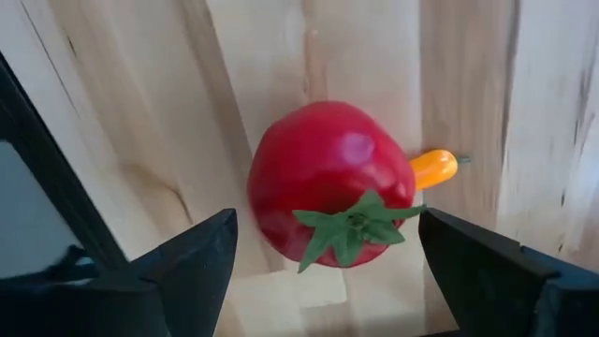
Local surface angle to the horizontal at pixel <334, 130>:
59 deg
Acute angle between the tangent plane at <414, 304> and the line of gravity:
90 deg
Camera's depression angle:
63 deg
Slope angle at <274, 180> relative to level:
45 deg
